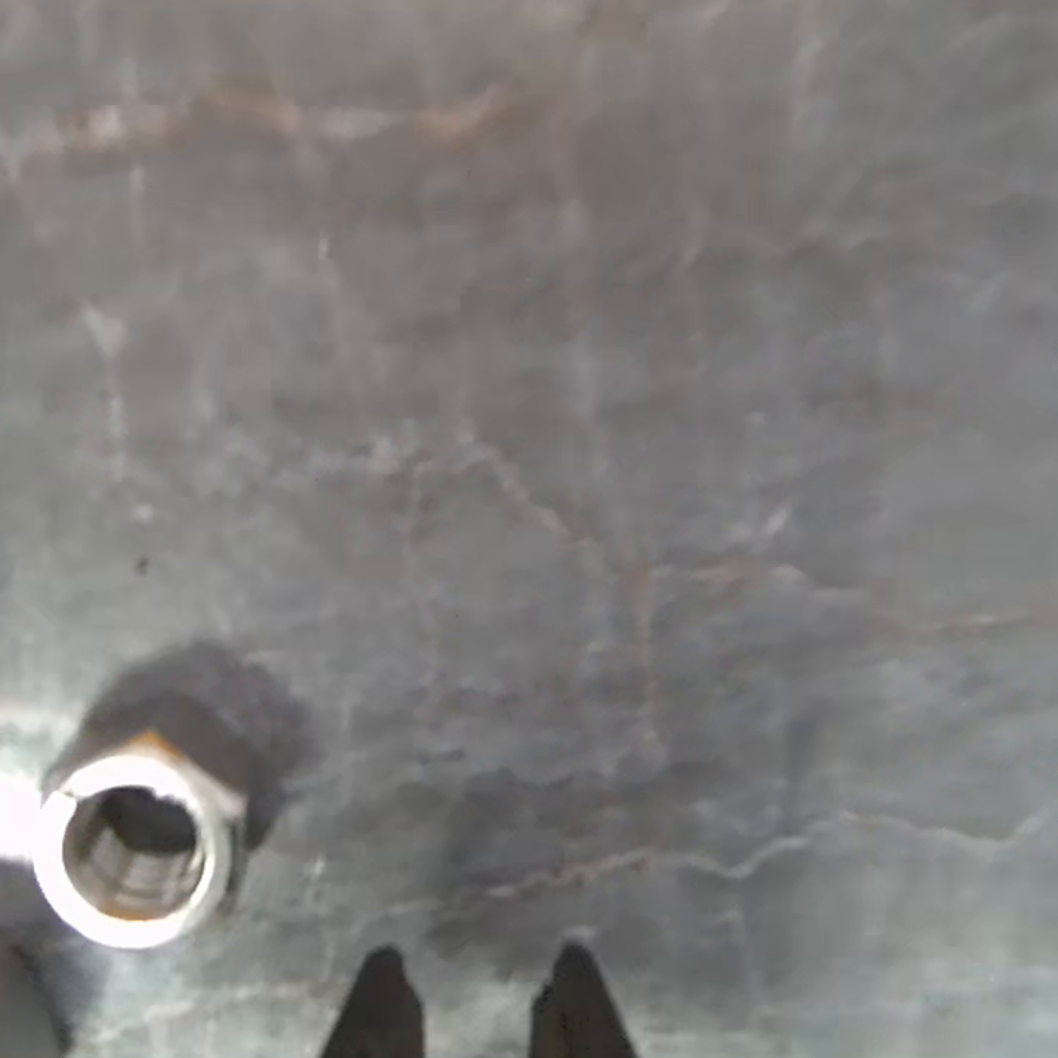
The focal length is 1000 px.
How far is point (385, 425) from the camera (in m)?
0.092
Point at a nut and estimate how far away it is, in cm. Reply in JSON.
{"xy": [139, 820], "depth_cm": 9.7}
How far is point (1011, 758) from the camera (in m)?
0.100
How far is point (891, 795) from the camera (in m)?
0.101
